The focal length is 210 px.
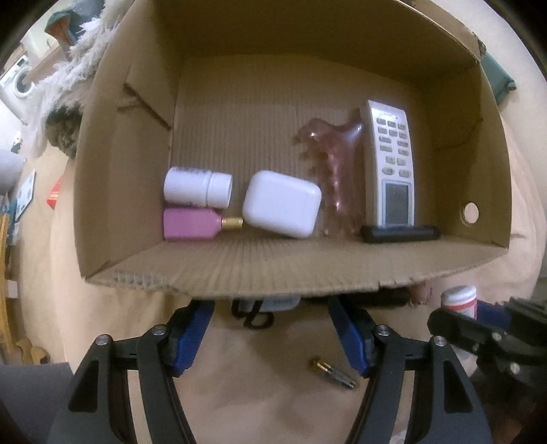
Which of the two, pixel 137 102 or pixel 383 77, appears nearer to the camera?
pixel 137 102

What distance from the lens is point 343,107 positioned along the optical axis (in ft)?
0.509

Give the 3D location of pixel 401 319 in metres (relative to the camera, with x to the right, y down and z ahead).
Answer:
(0.113, 0.075, 0.146)

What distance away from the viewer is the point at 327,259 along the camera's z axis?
0.103 metres

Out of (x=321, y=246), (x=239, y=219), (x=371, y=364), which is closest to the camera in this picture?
(x=371, y=364)

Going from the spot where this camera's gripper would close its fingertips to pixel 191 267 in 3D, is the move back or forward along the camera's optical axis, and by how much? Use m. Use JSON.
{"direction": "back", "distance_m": 0.043}

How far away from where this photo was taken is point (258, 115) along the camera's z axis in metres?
0.152

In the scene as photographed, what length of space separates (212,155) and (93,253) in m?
0.116

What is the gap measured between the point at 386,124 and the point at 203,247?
0.565 feet

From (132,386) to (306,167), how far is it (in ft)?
0.770

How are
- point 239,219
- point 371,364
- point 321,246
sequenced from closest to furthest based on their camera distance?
point 371,364, point 321,246, point 239,219

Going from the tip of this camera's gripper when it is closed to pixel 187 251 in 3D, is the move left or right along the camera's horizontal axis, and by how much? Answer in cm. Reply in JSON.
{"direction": "left", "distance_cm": 4.7}

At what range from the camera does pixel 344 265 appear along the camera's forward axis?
0.305 ft

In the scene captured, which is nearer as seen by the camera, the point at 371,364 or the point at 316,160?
the point at 371,364

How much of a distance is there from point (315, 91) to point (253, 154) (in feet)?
0.269

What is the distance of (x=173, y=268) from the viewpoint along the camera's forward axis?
0.278ft

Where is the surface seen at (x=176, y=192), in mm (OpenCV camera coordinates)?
(-64, -27, 131)

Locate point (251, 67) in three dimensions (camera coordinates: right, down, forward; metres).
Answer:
(-0.017, -0.147, 0.145)

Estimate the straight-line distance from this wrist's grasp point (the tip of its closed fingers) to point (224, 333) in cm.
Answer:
4.9

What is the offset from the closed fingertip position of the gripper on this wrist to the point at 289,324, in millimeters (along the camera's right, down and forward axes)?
(13, 31, 9)

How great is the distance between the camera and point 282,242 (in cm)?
14.2

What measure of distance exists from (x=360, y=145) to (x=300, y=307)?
0.449 feet

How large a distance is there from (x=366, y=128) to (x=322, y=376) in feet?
0.663

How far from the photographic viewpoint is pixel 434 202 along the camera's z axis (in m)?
0.173

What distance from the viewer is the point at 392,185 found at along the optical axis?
14.9cm

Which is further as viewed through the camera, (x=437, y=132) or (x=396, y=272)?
(x=437, y=132)

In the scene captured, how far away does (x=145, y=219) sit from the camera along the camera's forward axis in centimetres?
11.6
